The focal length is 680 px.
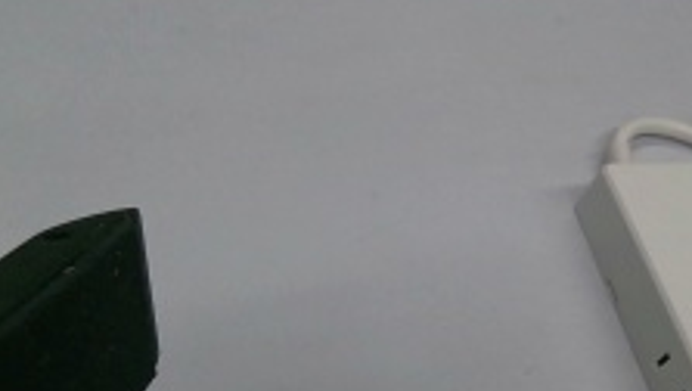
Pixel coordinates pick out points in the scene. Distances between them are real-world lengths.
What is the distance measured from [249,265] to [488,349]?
0.259 ft

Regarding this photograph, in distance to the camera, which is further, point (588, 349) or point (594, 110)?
point (594, 110)

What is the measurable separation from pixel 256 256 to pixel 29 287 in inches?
5.68

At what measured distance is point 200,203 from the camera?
0.228 metres

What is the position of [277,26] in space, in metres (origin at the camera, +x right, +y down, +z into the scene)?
(-0.027, -0.070, 0.289)

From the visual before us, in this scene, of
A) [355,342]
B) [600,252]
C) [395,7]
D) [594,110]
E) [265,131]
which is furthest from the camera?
[395,7]

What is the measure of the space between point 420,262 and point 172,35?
0.444 ft

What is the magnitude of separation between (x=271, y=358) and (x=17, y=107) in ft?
0.413

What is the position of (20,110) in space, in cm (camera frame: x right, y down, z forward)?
(-10.8, -2.8, 24.2)

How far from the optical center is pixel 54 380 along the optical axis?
72mm

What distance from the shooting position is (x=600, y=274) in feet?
0.750

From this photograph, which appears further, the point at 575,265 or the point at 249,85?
the point at 249,85

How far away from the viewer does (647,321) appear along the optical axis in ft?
0.670

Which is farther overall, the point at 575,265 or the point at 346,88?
the point at 346,88

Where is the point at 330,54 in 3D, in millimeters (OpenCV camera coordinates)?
(-5, -58, 283)

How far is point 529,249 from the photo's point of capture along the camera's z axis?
23.2 cm

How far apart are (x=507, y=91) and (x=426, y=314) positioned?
0.119m

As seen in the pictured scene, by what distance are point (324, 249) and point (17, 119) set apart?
0.111 meters

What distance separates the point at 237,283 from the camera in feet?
0.689

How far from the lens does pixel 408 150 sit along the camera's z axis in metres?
0.255

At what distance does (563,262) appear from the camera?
0.231m

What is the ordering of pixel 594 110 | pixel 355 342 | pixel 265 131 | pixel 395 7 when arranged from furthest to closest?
pixel 395 7 > pixel 594 110 > pixel 265 131 > pixel 355 342

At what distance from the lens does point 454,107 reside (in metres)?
0.273
